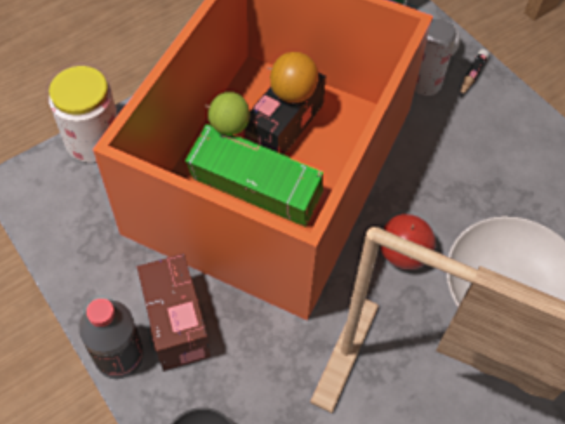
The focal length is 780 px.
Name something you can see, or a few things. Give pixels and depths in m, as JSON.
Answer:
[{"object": "box", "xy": [172, 311], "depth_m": 1.003}]

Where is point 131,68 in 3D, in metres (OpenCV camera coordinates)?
(-0.457, -0.432, 2.333)

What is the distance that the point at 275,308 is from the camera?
1.09m

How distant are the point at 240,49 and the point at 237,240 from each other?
41.9cm

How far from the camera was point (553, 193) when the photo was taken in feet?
3.92

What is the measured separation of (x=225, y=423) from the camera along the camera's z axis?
994 mm

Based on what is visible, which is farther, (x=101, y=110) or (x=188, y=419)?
(x=101, y=110)

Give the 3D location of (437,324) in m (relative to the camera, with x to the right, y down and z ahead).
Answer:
(0.211, 0.152, 1.088)

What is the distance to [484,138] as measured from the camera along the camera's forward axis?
1244 millimetres

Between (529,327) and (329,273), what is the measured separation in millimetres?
389

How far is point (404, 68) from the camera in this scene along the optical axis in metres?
1.03

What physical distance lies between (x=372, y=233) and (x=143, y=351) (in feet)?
1.39

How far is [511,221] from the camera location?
112.3 centimetres

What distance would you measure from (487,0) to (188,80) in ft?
5.50

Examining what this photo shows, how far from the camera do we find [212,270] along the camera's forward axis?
3.585ft

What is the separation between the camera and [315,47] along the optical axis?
1.22 m
